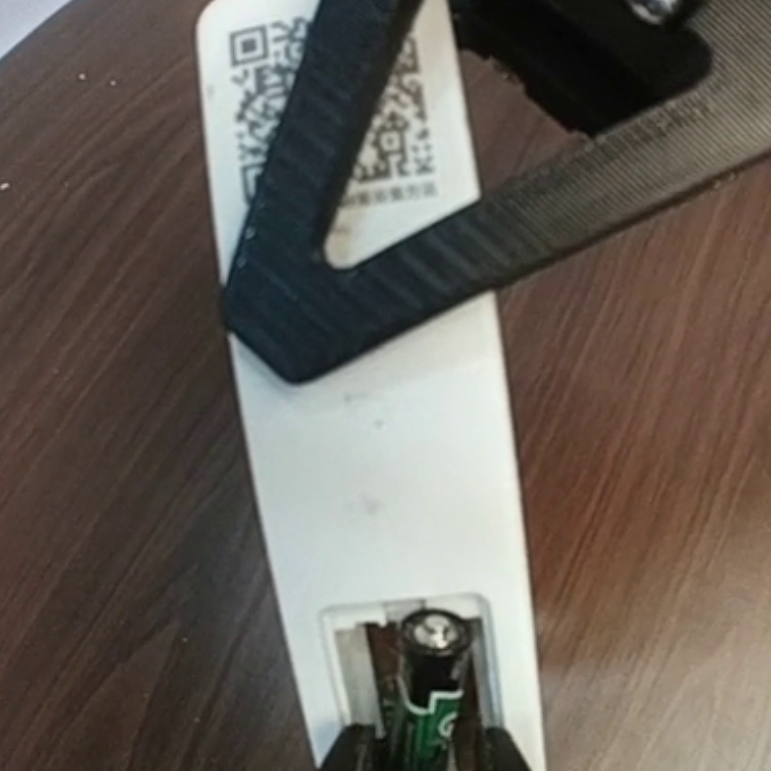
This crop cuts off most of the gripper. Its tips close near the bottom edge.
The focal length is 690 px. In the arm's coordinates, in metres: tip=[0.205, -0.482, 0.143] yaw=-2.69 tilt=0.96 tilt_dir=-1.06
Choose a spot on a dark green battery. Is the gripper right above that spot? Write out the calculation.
Dark green battery: pixel (427, 706)
Where the gripper would land: (424, 756)
Error right in the picture ≈ 0.001 m
Error up in the picture ≈ 0.006 m
Picture right, in the arm's axes = (cos(yaw), sin(yaw)) = (cos(-2.69), sin(-2.69)) = (-0.900, -0.436)
Picture up, in the arm's axes = (-sin(yaw), cos(yaw)) = (0.436, -0.900)
Move = error right × picture right + error up × picture up = 0.001 × (-0.900, -0.436) + 0.006 × (0.436, -0.900) = (0.002, -0.006) m
New position = tip + move = (0.205, -0.482) + (0.002, -0.006) = (0.207, -0.488) m
Distance to move = √(0.002² + (-0.006)²) = 0.006 m
Lined up (within 0.02 m)? 0.006 < 0.02, so yes
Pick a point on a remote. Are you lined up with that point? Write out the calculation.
Remote: pixel (390, 482)
Where the gripper would land: (424, 756)
Error right in the picture ≈ -0.002 m
Error up in the picture ≈ 0.032 m
Picture right, in the arm's axes = (cos(yaw), sin(yaw)) = (cos(-2.69), sin(-2.69)) = (-0.900, -0.436)
Picture up, in the arm's axes = (-sin(yaw), cos(yaw)) = (0.436, -0.900)
Move = error right × picture right + error up × picture up = -0.002 × (-0.900, -0.436) + 0.032 × (0.436, -0.900) = (0.016, -0.028) m
New position = tip + move = (0.205, -0.482) + (0.016, -0.028) = (0.221, -0.510) m
Distance to move = √(0.016² + (-0.028)²) = 0.032 m
Lined up (within 0.02 m)? 0.032 ≥ 0.02, so no
